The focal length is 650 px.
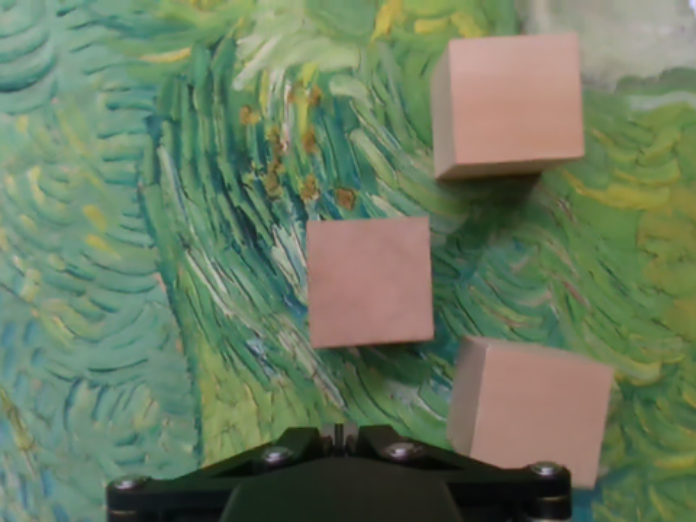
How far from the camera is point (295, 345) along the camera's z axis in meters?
0.36

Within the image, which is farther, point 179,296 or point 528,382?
point 179,296

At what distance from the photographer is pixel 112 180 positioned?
35.5cm

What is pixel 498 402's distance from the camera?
30.6 centimetres

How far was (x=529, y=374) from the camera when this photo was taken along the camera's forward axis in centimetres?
30.6

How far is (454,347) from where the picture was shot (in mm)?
363

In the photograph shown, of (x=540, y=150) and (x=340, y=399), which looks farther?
(x=340, y=399)

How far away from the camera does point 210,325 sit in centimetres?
35.8

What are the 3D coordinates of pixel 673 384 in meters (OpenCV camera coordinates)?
(0.182, 0.069, 0.368)

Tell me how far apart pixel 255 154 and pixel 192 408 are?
14.3cm

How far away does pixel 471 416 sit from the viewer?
31.1 cm

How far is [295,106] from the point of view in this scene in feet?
1.17

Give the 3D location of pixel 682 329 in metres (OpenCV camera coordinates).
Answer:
(0.187, 0.038, 0.368)

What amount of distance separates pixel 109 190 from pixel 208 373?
11.2cm

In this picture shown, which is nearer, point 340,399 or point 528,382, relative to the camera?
point 528,382

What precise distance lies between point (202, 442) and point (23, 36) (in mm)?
238

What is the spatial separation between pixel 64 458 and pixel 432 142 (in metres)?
0.26

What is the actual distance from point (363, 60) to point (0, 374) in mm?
259

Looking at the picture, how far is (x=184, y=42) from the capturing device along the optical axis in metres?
0.36

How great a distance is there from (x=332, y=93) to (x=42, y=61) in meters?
0.16

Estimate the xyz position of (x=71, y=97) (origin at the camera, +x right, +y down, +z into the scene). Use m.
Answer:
(-0.148, -0.088, 0.353)
